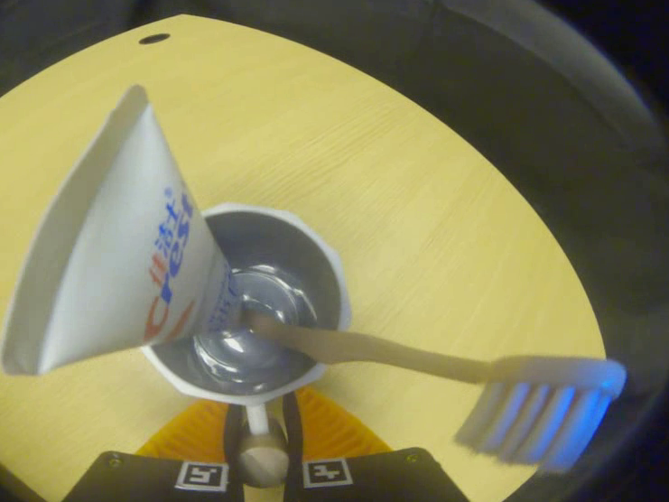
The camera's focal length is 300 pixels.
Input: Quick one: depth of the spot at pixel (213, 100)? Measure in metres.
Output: Approximately 0.270 metres
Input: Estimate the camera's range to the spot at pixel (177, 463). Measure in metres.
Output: Approximately 0.056 metres
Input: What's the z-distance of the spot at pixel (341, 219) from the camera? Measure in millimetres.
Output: Approximately 252 millimetres
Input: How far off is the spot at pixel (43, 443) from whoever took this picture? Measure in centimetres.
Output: Approximately 10.0 centimetres
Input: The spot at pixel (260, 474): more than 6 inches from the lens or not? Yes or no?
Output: No
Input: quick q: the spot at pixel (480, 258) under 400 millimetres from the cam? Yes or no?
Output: Yes
